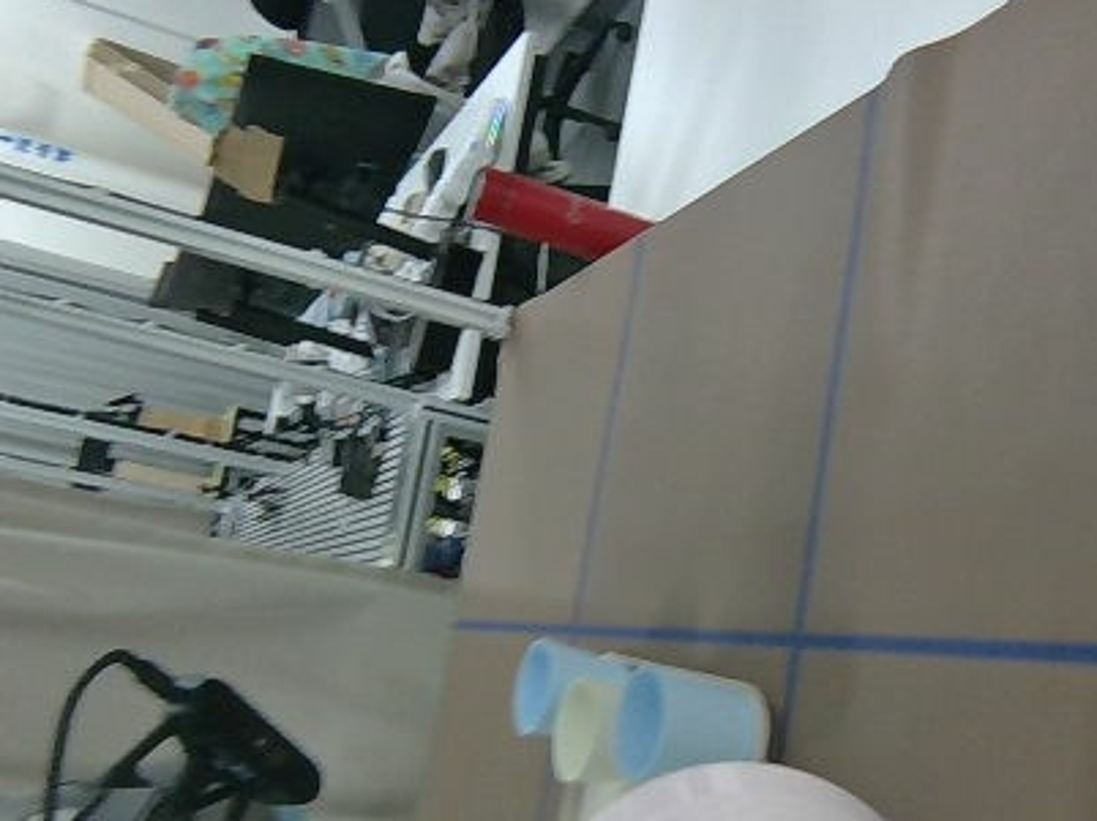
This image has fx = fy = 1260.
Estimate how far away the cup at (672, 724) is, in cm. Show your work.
Actual size: about 10.3 cm
Opposite edges: (618, 724), (768, 724)
Apparent size = 768 - 618 = 150 px
Distance from the camera = focal length * actual size / apparent size = 1260 * 10.3 / 150 = 86.5 cm
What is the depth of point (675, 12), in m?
1.617
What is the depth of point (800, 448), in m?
0.897
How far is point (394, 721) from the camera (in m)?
2.064
